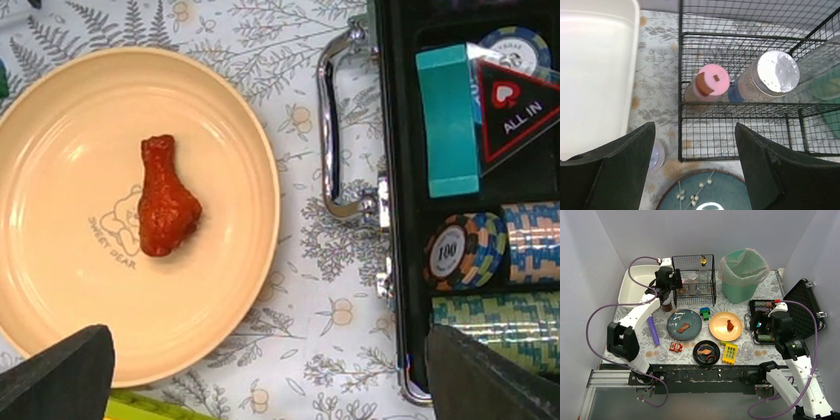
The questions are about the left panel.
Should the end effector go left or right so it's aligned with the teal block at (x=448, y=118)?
right
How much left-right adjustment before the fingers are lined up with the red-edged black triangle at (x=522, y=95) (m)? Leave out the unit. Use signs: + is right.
+0.128
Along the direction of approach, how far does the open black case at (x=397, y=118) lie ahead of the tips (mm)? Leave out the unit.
171
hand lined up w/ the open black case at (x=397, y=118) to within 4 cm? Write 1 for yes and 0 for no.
0
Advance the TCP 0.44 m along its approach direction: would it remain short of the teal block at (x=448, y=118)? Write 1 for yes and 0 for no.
0
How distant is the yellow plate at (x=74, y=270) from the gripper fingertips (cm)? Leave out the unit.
25.6
